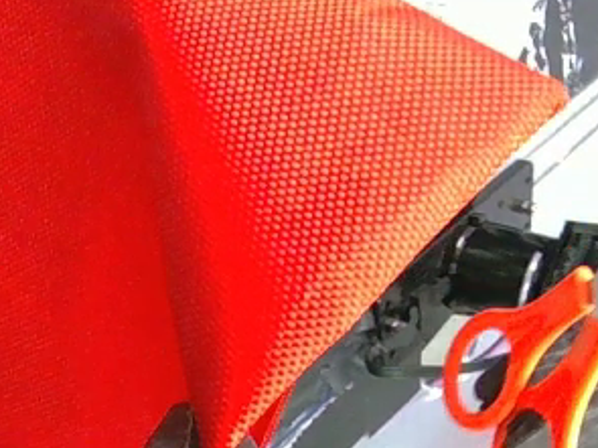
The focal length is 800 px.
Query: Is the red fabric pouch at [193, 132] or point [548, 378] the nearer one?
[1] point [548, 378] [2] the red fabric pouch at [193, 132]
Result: 2
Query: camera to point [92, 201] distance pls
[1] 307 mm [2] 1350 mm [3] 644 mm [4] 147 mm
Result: 4
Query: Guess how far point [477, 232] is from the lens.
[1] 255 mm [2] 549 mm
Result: 2
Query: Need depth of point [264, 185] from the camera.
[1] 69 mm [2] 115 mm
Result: 2
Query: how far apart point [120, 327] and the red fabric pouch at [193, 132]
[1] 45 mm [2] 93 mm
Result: 1
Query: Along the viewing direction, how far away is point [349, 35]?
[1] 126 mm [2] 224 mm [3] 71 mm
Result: 1
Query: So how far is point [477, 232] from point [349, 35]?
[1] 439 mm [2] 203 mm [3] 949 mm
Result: 1
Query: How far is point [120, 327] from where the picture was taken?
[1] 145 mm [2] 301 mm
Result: 1
